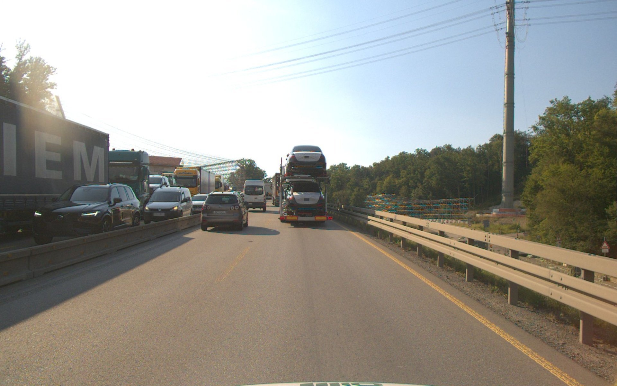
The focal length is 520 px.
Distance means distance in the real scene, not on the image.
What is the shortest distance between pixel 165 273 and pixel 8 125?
8.96m

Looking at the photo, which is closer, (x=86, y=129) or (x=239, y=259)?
(x=239, y=259)

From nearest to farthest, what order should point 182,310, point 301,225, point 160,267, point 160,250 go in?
point 182,310
point 160,267
point 160,250
point 301,225

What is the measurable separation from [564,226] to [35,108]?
61.0 m

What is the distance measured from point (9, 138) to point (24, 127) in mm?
987

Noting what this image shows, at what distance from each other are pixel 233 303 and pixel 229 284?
1.42 meters

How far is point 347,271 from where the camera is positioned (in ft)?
33.5

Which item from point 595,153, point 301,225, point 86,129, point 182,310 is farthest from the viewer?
point 595,153

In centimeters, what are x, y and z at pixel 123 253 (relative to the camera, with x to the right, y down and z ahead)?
(-473, 151, 1295)

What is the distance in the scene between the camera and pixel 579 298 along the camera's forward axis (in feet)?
17.7

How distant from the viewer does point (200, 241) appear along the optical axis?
16.4 m

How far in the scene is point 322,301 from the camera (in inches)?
286

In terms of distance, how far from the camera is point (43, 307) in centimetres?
673

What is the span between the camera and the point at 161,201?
2577 cm

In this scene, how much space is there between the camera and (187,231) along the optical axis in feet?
67.2

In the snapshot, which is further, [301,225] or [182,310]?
[301,225]

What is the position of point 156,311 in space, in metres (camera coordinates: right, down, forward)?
(-2.00, 1.47, 6.62)

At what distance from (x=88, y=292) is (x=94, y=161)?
15.7 metres

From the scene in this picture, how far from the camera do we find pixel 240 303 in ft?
23.2

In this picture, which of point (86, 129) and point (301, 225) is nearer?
point (86, 129)

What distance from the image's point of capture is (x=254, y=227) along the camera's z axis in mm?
23061

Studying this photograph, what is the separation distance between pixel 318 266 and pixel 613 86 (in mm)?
69658

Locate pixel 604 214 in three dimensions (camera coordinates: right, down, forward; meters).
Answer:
(38.76, 3.16, 69.20)
